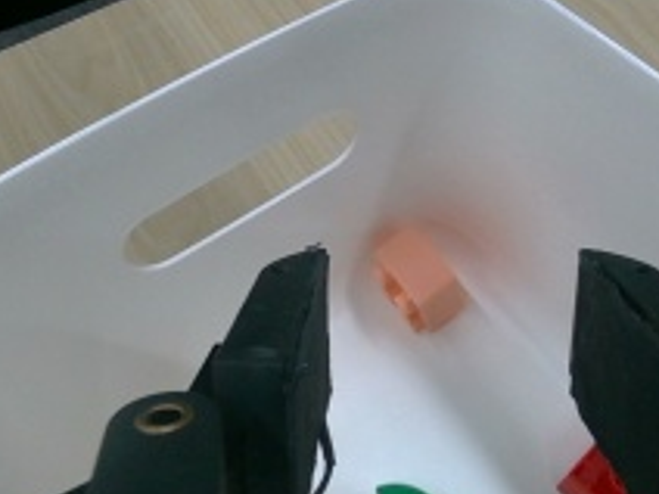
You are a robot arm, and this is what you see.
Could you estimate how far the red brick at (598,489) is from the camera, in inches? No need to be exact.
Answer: 9 inches
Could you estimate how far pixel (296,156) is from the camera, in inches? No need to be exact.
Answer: 14 inches
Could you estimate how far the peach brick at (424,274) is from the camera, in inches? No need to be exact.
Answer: 10 inches
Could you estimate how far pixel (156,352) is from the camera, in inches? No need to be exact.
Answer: 10 inches
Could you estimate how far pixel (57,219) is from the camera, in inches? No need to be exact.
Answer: 7 inches
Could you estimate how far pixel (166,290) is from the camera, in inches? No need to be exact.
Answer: 9 inches
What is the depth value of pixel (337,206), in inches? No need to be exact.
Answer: 10 inches
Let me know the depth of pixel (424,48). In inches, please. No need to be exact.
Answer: 8 inches
